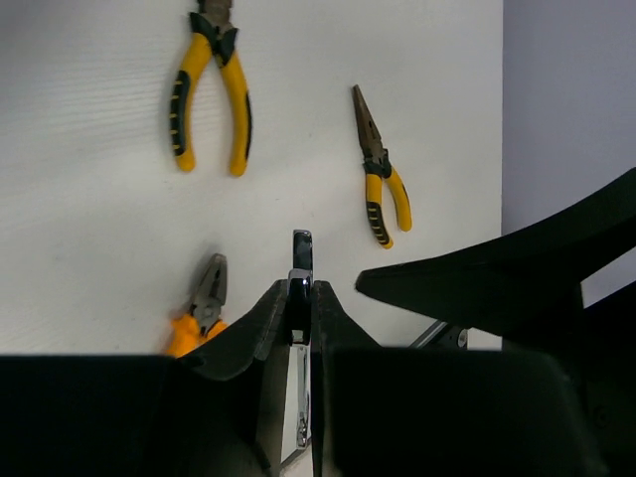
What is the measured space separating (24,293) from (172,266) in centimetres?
8.2

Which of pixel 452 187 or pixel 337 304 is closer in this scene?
pixel 337 304

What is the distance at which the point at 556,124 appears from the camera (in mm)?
570

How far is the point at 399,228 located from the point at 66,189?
1.045ft

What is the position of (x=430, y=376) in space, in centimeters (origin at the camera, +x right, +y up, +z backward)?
(1.0, -1.1, -3.2)

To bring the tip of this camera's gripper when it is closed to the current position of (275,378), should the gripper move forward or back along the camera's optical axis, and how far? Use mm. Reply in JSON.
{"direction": "back", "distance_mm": 37}

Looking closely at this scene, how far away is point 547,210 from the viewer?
62.4 cm

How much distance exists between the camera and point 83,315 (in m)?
0.23

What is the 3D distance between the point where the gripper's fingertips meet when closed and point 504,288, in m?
0.09

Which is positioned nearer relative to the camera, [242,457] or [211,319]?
[242,457]

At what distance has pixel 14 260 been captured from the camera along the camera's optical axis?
19.9cm

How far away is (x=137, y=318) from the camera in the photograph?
0.25 m

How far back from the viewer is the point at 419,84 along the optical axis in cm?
41.6

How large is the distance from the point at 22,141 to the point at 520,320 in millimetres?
256

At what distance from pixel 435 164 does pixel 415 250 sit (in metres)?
0.11

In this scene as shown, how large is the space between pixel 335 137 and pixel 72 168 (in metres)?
0.21

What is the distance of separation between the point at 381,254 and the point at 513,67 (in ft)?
1.29

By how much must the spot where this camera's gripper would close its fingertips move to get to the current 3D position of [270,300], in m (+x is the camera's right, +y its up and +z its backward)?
(-0.008, 0.000, 0.030)

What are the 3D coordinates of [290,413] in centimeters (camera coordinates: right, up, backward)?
(-2.2, -15.9, -36.4)

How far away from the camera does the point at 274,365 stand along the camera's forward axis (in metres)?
0.10

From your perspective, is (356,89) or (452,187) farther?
(452,187)

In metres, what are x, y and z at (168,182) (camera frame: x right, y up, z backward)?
(-0.093, 0.040, -0.248)

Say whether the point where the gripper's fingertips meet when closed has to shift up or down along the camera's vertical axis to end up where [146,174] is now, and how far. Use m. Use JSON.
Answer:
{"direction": "up", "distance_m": 0.060}

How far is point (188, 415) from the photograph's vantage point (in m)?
0.05

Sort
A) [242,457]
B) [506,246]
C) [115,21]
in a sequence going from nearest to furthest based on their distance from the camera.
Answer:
[242,457] < [506,246] < [115,21]

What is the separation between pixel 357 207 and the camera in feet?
1.24

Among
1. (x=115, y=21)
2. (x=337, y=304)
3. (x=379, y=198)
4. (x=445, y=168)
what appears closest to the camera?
(x=337, y=304)
